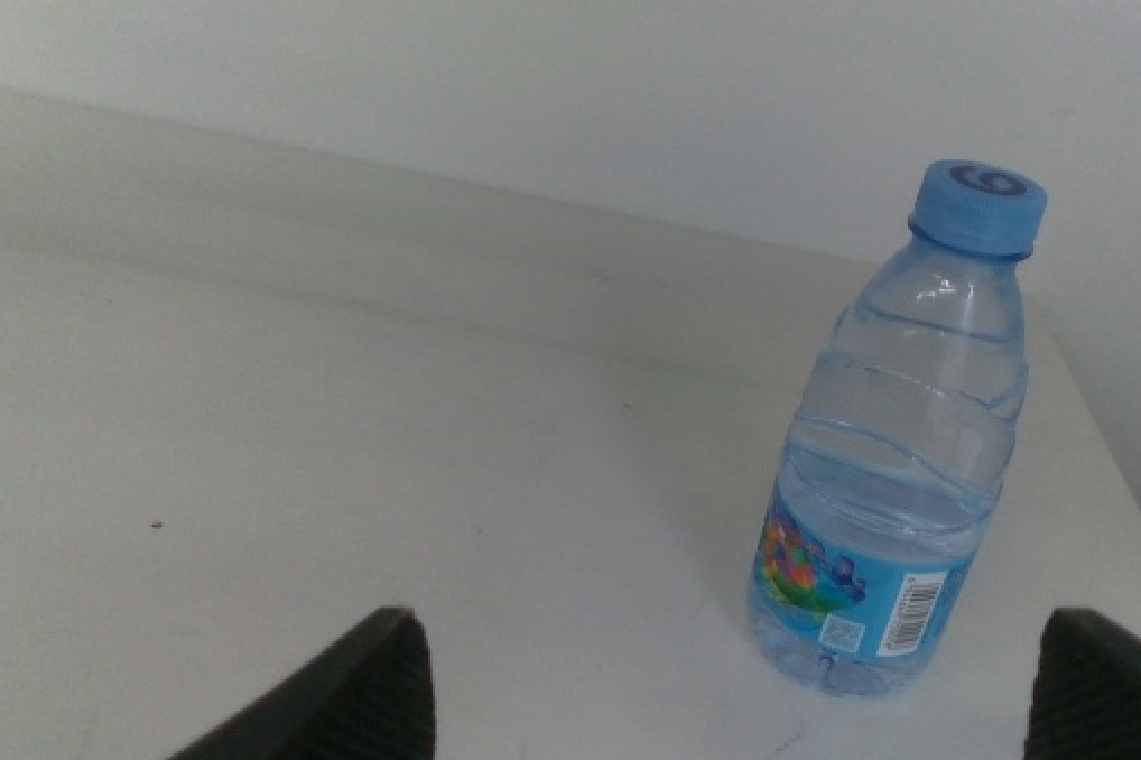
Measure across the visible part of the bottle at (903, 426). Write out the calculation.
Real size ~ 5.8 cm
Edge pixels: (803, 393), (1005, 461)
Size in the image = sqrt((1005 - 803)**2 + (461 - 393)**2) = 213 px
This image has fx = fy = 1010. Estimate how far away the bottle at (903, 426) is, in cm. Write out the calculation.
Depth = focal length * real size / size in the image = 1010 * 5.8 / 213 = 27.5 cm
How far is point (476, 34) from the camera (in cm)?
58.3
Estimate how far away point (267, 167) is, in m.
0.569
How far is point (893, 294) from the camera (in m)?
0.260
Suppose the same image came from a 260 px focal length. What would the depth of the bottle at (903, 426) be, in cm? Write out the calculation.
Depth = focal length * real size / size in the image = 260 * 5.8 / 213 = 7.1 cm
